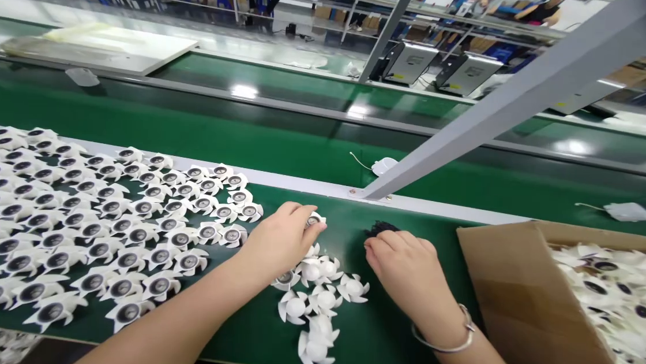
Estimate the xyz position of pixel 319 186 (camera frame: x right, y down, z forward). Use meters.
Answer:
(-0.011, 0.012, 0.356)

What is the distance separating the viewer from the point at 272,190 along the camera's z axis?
1.089 ft

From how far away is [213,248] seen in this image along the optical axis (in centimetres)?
25.3

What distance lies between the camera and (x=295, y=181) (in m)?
0.345

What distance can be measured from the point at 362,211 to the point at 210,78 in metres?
0.720

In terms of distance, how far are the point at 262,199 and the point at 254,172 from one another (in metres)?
0.069

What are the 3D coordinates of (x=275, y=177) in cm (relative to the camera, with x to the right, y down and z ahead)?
(-9.3, -1.0, 33.5)

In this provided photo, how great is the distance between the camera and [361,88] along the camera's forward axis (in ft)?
2.531

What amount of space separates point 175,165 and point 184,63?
1.930 feet

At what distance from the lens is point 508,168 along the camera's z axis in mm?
1280

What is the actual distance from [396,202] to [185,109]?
25.47 inches

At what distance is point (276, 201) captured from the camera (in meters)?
0.328

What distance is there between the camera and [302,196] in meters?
0.347

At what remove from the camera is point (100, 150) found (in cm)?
26.1

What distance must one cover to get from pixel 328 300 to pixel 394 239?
5.58 inches

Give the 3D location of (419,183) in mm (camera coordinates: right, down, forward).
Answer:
(668, 10, 1409)

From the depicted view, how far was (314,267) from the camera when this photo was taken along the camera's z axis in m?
0.253
